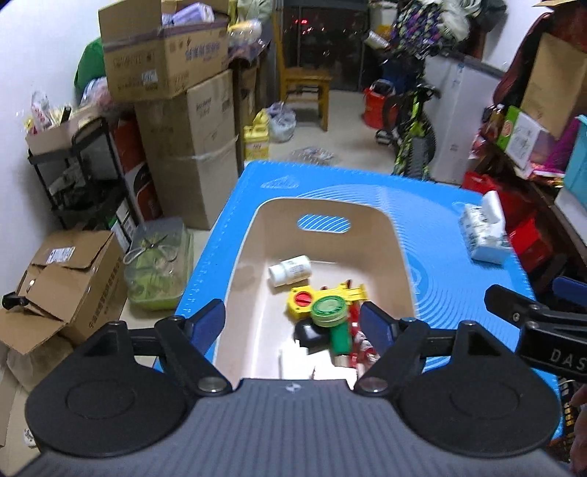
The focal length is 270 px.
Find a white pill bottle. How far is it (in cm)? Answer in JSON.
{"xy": [290, 270], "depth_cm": 41.9}
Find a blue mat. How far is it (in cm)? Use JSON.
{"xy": [432, 228], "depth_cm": 55.2}
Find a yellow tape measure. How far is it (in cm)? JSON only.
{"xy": [307, 299], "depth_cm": 38.2}
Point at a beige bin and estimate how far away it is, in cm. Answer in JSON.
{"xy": [396, 242], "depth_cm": 35.3}
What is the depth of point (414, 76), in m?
1.160
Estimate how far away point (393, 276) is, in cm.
35.6
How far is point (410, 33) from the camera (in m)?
1.460
